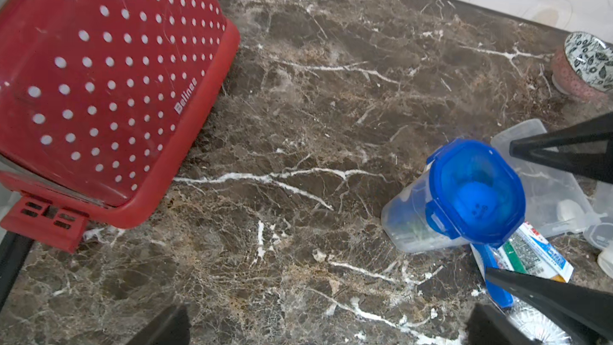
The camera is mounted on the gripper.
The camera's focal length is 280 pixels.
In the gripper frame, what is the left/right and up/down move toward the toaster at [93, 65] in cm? Left by 17.4 cm, then up by 5.2 cm
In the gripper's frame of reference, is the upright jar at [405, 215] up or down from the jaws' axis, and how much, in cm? Down by 9.6 cm
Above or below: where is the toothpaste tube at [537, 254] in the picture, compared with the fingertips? Above
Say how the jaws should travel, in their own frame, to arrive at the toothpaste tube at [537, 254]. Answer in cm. Right by 24.2 cm, then down by 15.1 cm, then forward by 18.5 cm
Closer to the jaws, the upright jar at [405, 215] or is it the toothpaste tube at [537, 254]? The upright jar
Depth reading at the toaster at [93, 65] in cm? Approximately 21.1 cm
